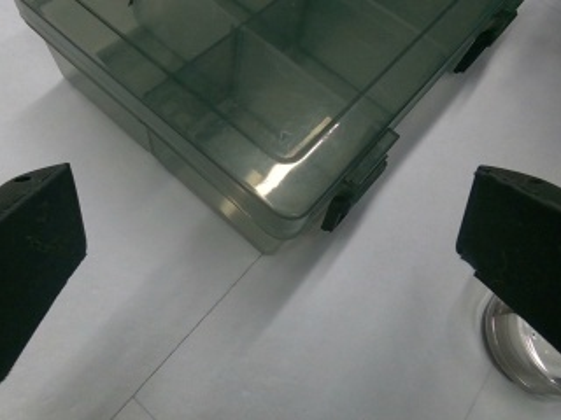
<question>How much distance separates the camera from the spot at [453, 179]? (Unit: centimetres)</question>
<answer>18.0 centimetres</answer>
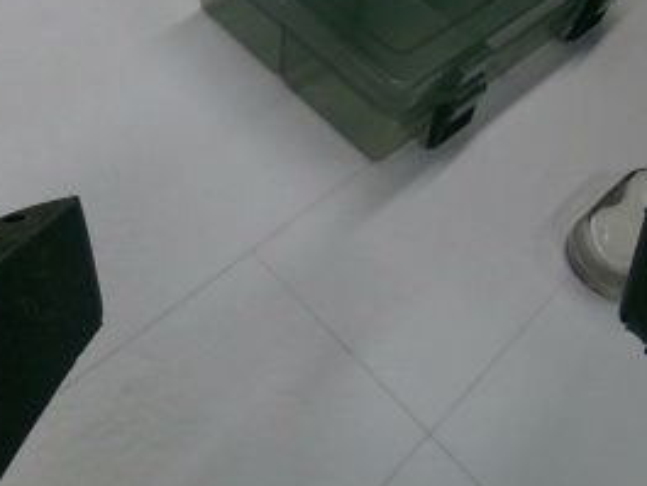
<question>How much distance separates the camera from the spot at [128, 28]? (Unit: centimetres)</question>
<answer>25.6 centimetres</answer>
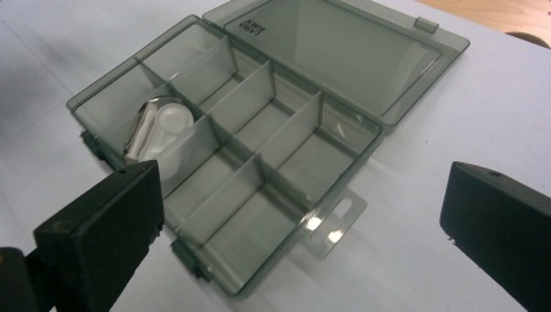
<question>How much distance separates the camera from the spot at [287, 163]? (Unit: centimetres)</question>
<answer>21.4 centimetres</answer>
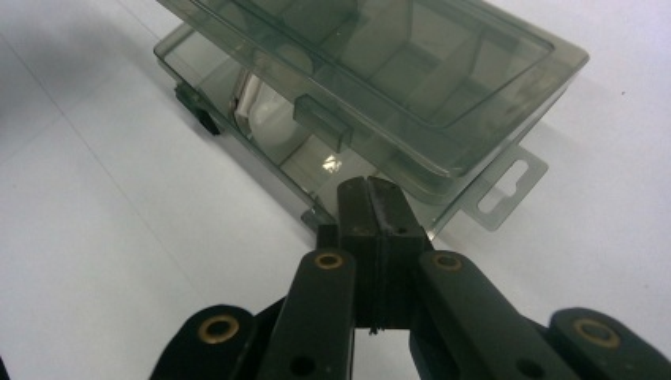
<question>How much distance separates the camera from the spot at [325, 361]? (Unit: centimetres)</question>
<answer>4.9 centimetres</answer>
